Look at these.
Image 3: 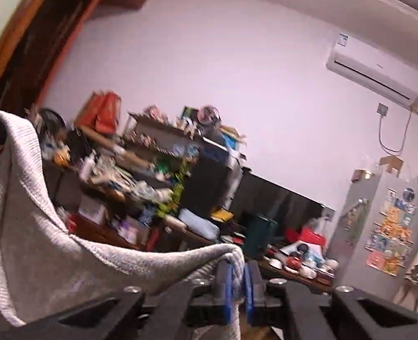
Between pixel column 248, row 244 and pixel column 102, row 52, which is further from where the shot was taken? Pixel column 102, row 52.
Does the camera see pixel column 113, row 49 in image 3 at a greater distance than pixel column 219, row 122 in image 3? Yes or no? Yes.
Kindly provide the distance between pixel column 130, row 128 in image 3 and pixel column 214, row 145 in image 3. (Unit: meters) About 0.78 meters.
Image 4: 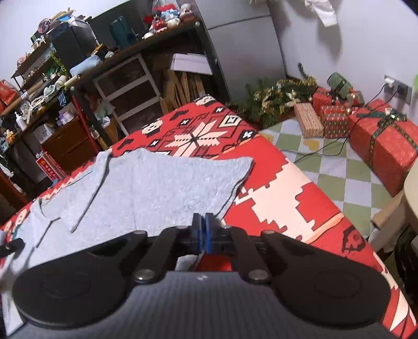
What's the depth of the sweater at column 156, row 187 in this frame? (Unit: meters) About 0.24 meters.
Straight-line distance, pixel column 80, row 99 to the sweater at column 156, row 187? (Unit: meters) About 1.27 meters.
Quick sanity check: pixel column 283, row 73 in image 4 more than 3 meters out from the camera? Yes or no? No.
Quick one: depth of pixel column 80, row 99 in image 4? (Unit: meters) About 1.09 meters.
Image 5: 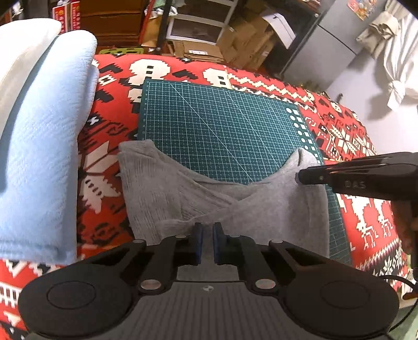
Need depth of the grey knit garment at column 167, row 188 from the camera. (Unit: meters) About 0.18 meters.
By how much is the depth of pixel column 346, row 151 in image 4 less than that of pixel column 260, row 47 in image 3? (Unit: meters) 1.66 meters.
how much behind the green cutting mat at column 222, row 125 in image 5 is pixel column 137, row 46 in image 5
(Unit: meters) About 0.78 meters.
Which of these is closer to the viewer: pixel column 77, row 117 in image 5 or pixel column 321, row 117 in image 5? Pixel column 77, row 117 in image 5.
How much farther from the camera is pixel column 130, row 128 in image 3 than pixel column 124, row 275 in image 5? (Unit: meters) 2.35 meters.
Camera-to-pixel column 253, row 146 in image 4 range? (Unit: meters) About 0.23 meters.
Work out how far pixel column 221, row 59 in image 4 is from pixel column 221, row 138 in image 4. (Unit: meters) About 1.13 meters.
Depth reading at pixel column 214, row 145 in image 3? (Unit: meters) About 2.04 meters.
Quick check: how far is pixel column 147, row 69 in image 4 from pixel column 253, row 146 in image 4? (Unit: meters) About 1.52 meters.
